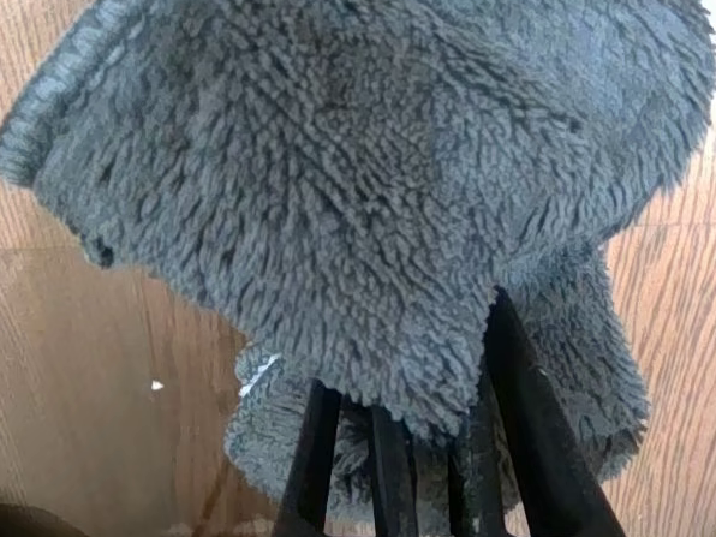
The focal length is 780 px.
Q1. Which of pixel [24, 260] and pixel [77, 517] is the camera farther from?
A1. pixel [77, 517]

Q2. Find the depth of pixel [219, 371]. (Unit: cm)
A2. about 52.7 cm

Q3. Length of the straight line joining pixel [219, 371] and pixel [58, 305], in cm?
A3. about 11.4 cm

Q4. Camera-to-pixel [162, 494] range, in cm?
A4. about 56.4 cm

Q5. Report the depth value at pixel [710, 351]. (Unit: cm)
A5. about 47.3 cm

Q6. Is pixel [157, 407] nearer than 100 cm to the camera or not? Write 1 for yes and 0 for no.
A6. 1

